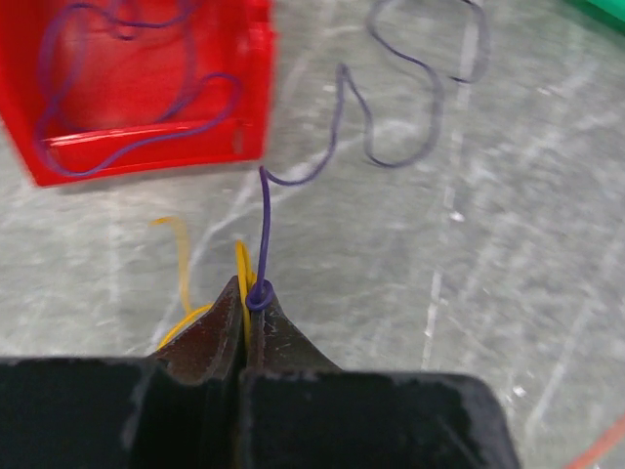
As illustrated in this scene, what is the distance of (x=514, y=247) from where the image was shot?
329 mm

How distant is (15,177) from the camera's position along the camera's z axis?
0.219 meters

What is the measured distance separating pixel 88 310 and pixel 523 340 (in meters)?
0.308

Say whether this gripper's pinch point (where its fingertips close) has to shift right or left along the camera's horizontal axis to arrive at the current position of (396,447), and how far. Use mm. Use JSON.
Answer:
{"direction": "right", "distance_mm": 27}

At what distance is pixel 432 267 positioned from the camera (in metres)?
0.306

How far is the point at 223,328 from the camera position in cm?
9.4

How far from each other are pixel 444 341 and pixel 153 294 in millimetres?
204

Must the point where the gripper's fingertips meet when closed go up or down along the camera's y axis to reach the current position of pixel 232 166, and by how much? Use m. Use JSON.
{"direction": "up", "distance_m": 0.060}

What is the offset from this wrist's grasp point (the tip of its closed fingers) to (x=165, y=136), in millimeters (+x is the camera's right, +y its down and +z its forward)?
(-51, -67, 53)

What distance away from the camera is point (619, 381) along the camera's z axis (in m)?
0.365

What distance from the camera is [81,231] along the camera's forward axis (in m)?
0.230

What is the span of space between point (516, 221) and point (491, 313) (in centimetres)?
7.1

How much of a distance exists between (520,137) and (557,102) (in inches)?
1.73

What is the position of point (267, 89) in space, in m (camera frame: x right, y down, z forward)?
(-0.022, -0.069, 0.201)

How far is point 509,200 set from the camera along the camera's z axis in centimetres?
32.7

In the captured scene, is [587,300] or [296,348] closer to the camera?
[296,348]

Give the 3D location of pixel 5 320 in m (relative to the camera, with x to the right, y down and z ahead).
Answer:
(-0.171, 0.048, 0.218)

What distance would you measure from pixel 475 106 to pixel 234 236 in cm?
19.8

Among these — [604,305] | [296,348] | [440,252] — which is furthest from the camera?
[604,305]

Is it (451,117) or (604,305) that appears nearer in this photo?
(451,117)

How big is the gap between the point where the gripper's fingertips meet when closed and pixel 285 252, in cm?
12.3

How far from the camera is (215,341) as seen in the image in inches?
3.43

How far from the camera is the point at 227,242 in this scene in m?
0.258

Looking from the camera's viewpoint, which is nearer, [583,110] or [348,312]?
[348,312]

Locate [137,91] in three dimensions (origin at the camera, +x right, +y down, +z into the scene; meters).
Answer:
(-0.103, -0.084, 0.238)

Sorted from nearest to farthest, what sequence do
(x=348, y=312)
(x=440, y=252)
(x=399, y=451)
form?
(x=399, y=451)
(x=348, y=312)
(x=440, y=252)

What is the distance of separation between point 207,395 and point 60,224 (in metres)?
0.226
